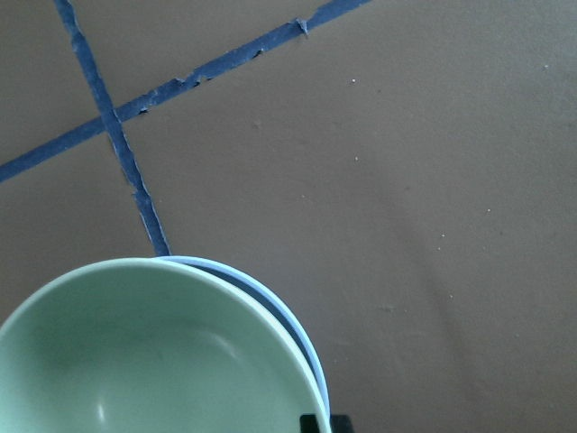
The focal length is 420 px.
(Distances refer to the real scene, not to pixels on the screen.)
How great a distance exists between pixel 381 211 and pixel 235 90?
0.358 ft

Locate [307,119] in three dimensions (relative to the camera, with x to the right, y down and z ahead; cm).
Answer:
(1.0, -5.4, 23.8)

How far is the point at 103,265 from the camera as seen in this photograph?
17.1cm

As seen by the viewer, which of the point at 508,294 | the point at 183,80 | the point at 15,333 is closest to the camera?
the point at 15,333

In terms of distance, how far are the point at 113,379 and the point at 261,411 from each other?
6.9 centimetres

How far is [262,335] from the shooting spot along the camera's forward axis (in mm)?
187

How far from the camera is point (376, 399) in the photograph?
9.07 inches

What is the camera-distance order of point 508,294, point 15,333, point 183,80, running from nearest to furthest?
point 15,333 → point 508,294 → point 183,80

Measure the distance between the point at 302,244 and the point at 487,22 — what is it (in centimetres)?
15.7

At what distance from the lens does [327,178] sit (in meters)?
0.236

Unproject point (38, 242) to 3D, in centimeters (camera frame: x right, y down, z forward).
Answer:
(-15.6, 1.7, 25.9)

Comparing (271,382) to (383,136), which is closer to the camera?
(271,382)

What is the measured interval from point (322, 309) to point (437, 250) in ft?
0.235

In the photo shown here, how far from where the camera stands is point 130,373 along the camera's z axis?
0.191 meters

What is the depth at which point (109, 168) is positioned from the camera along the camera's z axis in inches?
9.95

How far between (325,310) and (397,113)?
0.385 feet

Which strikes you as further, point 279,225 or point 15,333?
point 279,225

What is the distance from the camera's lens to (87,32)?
0.255 meters

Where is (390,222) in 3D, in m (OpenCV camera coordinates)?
(0.056, 0.004, 0.231)

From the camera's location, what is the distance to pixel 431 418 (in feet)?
0.743

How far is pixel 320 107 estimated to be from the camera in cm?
23.7

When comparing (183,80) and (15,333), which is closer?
(15,333)

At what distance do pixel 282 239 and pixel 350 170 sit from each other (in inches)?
2.15
